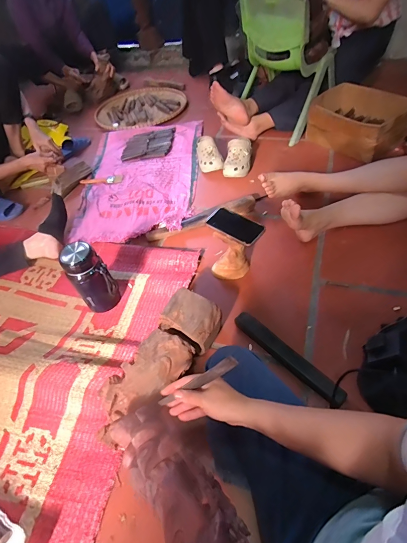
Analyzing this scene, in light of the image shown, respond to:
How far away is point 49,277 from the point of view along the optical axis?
3.287 feet

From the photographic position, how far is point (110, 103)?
177.1cm

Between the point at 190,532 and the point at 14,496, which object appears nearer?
the point at 190,532

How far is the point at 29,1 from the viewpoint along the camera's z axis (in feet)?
5.216

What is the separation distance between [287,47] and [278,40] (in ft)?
0.142

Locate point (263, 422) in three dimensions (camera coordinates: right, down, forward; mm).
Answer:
(86, 214, 439)

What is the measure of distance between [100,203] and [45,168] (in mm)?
292

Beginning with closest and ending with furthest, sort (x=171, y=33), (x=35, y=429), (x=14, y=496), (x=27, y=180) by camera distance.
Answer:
(x=14, y=496) < (x=35, y=429) < (x=27, y=180) < (x=171, y=33)

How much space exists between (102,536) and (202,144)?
1.229 m

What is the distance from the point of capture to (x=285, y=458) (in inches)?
18.87

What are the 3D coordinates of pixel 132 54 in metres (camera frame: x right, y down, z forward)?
(-0.489, -1.483, 2.120)

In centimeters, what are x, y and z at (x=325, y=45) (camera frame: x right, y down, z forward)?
(44.4, -82.5, 113.0)

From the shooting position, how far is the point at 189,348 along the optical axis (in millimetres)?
723

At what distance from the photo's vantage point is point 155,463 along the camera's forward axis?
1.755ft

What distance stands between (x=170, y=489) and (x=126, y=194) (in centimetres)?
99.9

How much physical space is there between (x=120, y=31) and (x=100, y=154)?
1260 millimetres

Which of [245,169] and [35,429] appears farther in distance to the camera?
[245,169]

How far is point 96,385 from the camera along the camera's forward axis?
74.1 cm

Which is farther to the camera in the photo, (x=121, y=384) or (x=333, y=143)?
(x=333, y=143)

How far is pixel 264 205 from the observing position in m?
1.078

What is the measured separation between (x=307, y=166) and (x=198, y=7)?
92.7cm

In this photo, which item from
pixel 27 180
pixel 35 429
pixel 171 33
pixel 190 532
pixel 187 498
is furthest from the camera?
pixel 171 33

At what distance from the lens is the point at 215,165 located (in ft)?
3.978
